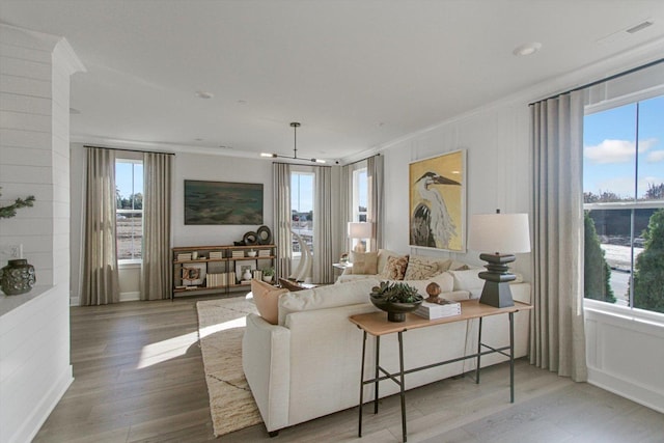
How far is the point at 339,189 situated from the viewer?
23.4 ft

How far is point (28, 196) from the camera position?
2.32 m

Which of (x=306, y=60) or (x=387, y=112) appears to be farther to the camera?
(x=387, y=112)

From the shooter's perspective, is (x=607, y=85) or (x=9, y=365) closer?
(x=9, y=365)

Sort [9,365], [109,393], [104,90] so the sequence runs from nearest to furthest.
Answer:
[9,365]
[109,393]
[104,90]

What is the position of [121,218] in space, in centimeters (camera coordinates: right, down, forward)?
(-371, -6, 559)

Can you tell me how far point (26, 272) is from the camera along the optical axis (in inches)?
84.0

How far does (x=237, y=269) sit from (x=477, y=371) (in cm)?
467

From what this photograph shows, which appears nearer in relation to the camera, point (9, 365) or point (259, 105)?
point (9, 365)

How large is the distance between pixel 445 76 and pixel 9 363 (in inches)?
149

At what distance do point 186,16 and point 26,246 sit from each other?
2021mm

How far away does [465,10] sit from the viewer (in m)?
2.00

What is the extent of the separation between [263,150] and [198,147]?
3.88 ft

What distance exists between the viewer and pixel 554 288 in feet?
9.63

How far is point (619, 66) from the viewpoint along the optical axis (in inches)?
103

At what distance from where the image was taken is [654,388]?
2.41 m

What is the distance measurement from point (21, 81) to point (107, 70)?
676mm

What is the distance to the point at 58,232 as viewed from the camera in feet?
8.27

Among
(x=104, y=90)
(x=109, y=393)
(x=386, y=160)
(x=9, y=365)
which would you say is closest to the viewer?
(x=9, y=365)

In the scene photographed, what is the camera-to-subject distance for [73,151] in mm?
5152

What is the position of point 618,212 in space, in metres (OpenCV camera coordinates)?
(2.48, -0.08, 2.73)

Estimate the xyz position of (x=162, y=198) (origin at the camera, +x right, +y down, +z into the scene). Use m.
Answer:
(-3.01, -0.41, 5.62)

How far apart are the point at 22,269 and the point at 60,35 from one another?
170cm
